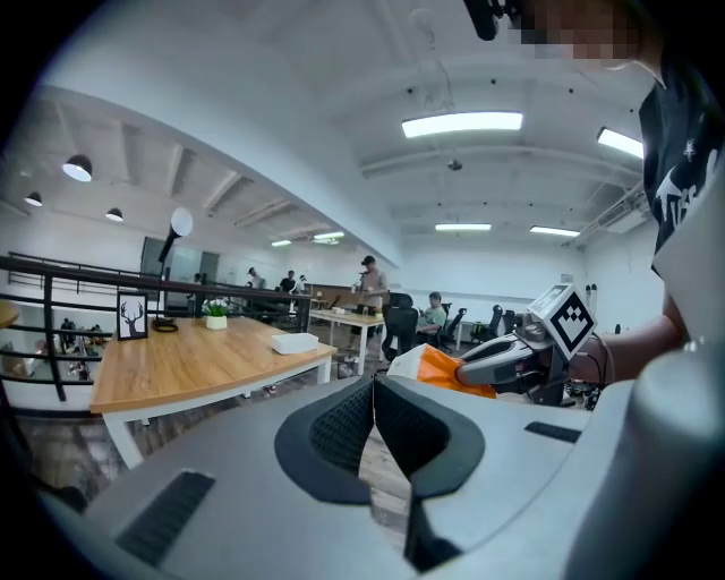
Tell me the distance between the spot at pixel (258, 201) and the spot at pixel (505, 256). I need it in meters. 7.42m.
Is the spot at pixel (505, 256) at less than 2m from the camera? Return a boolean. False
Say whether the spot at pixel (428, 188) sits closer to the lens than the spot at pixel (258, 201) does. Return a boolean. True
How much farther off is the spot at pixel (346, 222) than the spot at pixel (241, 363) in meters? 2.22m.
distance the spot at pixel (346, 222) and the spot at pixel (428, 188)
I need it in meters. 2.11m.
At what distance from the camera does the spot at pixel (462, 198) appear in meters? 3.42m.
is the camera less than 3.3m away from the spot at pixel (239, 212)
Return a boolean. False
